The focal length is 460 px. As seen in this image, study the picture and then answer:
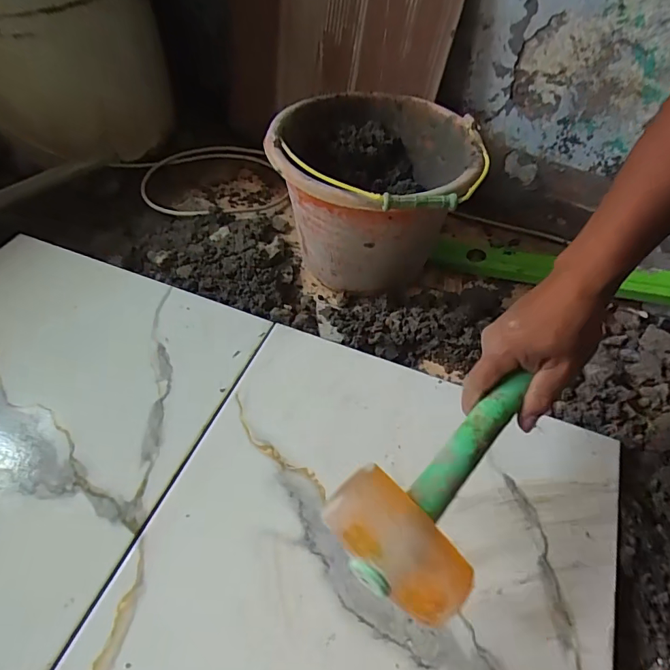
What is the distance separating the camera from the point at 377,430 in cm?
48.0

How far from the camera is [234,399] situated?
499 millimetres

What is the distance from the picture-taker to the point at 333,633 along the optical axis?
36.9 centimetres

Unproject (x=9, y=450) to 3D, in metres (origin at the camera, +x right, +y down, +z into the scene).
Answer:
(-0.319, 0.113, 0.454)

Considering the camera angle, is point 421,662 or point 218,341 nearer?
point 421,662

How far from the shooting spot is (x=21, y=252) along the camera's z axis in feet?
2.04

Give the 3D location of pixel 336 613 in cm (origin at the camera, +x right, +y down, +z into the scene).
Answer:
(0.1, 22.7, 37.8)

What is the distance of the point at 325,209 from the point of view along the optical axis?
534 mm

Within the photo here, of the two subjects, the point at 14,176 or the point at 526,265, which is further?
the point at 14,176

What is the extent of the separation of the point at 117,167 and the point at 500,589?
0.84m

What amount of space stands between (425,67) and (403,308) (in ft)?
1.24

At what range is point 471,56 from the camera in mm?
651

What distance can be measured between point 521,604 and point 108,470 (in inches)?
15.40

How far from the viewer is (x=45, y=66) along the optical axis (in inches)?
26.23

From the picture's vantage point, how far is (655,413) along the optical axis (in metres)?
0.54

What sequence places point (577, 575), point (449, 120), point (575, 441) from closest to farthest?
point (577, 575)
point (575, 441)
point (449, 120)

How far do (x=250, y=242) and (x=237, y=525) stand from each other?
0.42 m

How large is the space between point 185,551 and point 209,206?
533mm

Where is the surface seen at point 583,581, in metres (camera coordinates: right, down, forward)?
(0.214, 0.212, 0.397)

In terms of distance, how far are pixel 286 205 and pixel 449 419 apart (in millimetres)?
484

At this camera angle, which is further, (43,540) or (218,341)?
(218,341)

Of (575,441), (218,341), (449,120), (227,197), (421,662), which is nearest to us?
(421,662)

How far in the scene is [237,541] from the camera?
1.344 feet
